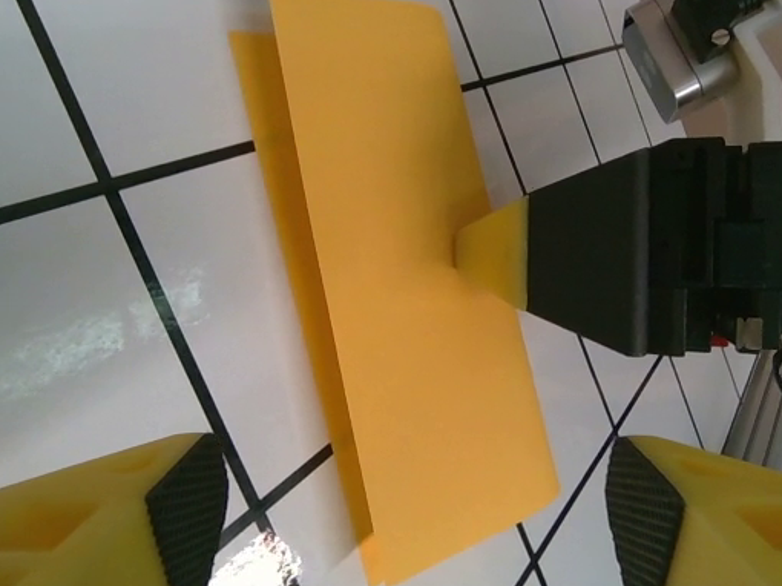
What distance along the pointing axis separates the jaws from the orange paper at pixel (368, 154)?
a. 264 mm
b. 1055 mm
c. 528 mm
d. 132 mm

d.

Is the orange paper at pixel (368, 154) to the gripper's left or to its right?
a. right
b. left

b.

